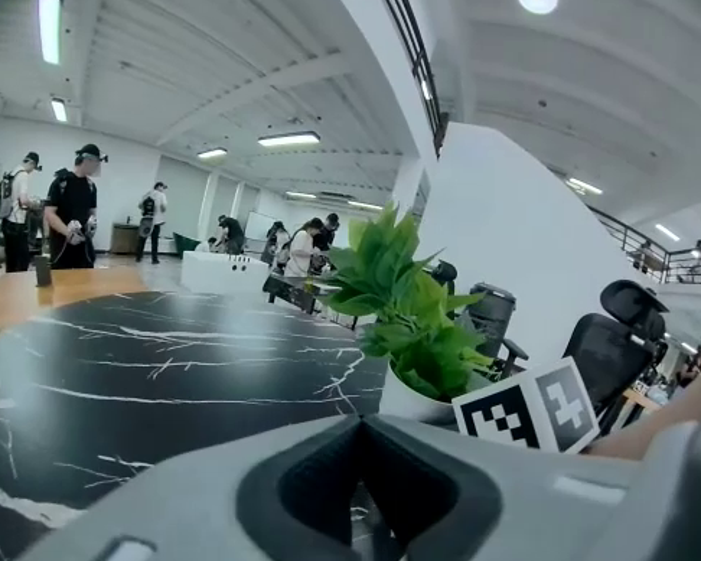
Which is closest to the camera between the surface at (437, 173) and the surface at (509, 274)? Should be the surface at (509, 274).
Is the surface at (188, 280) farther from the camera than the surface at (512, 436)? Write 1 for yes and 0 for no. 1
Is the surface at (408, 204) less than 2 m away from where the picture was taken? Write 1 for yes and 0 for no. 0
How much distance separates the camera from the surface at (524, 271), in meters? Roughly 2.65 m from the viewpoint.
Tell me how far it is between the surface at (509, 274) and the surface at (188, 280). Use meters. I get 4.96 m.
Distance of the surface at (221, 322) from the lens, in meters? It's roughly 0.42 m from the lens.
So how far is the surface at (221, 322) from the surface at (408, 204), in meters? I get 2.71 m.
